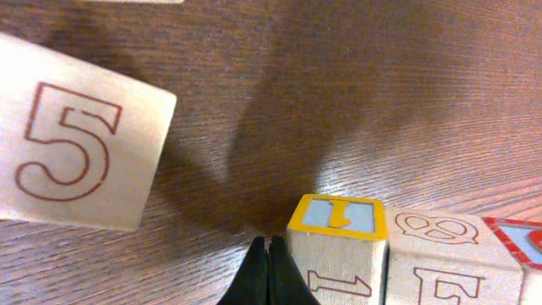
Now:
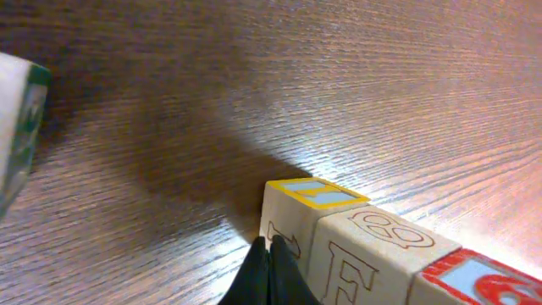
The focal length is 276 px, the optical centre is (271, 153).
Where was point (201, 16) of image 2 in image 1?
[281, 46]
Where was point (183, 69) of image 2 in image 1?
[263, 93]
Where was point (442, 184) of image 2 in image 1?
[490, 209]
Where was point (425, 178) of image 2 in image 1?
[473, 202]
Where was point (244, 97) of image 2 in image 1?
[312, 118]
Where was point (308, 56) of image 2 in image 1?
[371, 81]
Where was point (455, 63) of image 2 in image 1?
[509, 88]
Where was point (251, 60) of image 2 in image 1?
[321, 85]
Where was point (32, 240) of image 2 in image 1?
[132, 239]
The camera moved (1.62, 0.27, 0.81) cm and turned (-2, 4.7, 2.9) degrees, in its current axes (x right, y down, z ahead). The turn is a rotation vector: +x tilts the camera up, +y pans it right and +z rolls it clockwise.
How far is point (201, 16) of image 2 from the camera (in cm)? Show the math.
Match in image 1: (281, 46)
Lens distortion: small
Without the rotation = (281, 46) rotated by (2, -4.7, -2.9) degrees = (253, 35)
Parallax in x = 253 − 201 = 52 px
Pixels from centre = 253 − 271 = -18 px
Depth = (focal length × move right − pixels from centre × move ahead) / parallax = (276 × 1.62 − (-18) × 0.81) / 52 = (447.12 − (-14.58)) / 52 = 461.7 / 52 = 8.9 cm
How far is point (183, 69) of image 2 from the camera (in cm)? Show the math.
Match in image 1: (263, 93)
Lens distortion: small
Without the rotation = (263, 93) rotated by (2, -4.7, -2.9) degrees = (237, 83)
Parallax in x = 237 − 183 = 54 px
Pixels from centre = 237 − 271 = -34 px
Depth = (focal length × move right − pixels from centre × move ahead) / parallax = (276 × 1.62 − (-34) × 0.81) / 54 = (447.12 − (-27.54)) / 54 = 474.66 / 54 = 8.8 cm
